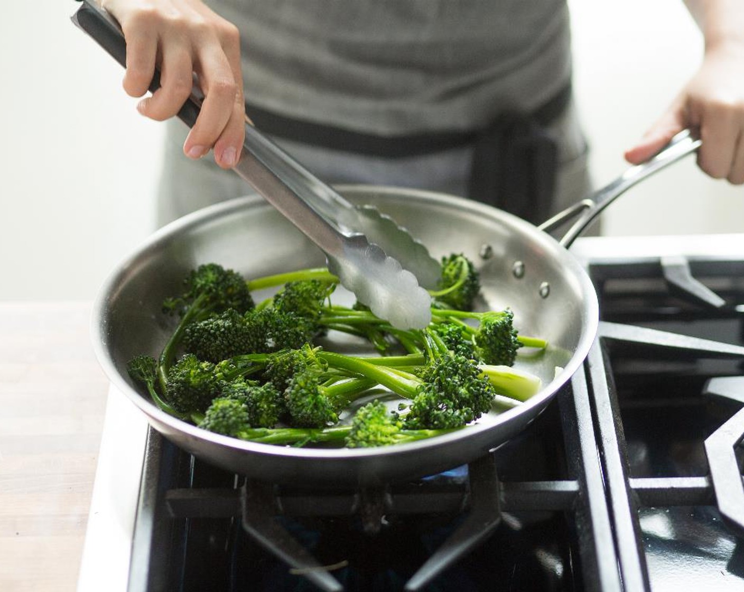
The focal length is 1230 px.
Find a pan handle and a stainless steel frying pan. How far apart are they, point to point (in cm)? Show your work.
Pan handle: pixel (620, 187), depth ≈ 75.5 cm
Stainless steel frying pan: pixel (284, 247), depth ≈ 79.1 cm
Gap in the image plane ≈ 21.1 cm
Depth gap = 79.1 - 75.5 = 3.6 cm
Straight-line distance = sqrt(gap in the image plane^2 + depth gap^2) = sqrt(21.1^2 + 3.6^2) = 21.4 cm
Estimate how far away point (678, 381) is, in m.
0.718
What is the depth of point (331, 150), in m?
0.845
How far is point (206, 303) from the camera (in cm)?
72.6
